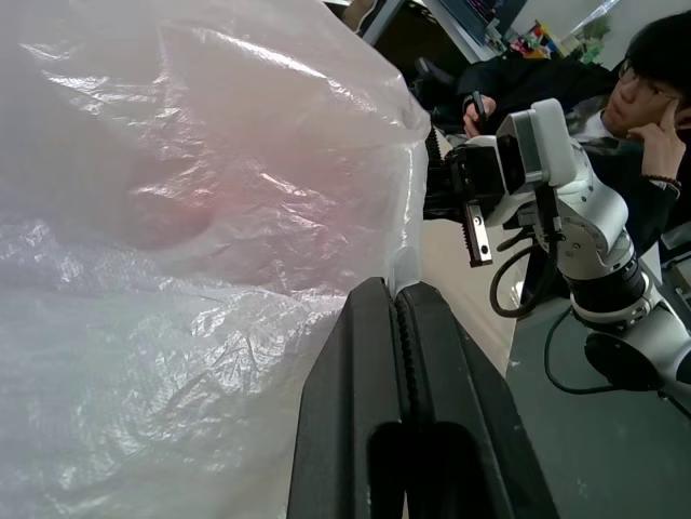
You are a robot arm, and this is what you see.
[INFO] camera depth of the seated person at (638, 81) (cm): 90.2
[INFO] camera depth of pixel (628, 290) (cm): 32.0
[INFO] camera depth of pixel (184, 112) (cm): 13.5
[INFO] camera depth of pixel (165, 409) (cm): 9.6
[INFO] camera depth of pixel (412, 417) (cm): 6.2
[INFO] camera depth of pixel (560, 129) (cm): 23.7
